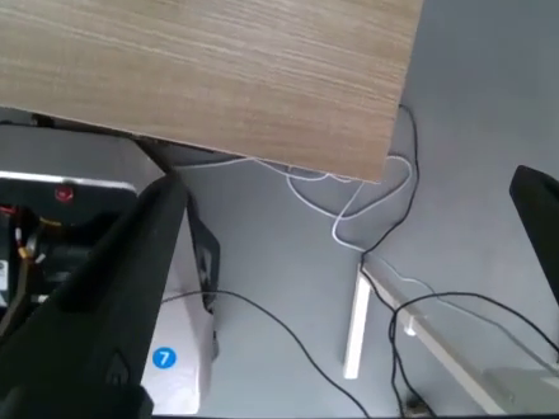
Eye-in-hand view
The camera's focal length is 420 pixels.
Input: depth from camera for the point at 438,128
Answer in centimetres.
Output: 115.7 centimetres
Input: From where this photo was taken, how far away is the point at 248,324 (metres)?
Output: 1.172 metres
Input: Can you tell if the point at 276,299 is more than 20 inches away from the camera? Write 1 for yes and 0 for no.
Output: 1
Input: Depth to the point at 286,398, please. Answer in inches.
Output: 47.7 inches
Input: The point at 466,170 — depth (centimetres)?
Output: 118.3 centimetres
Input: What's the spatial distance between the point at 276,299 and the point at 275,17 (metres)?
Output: 0.923 metres
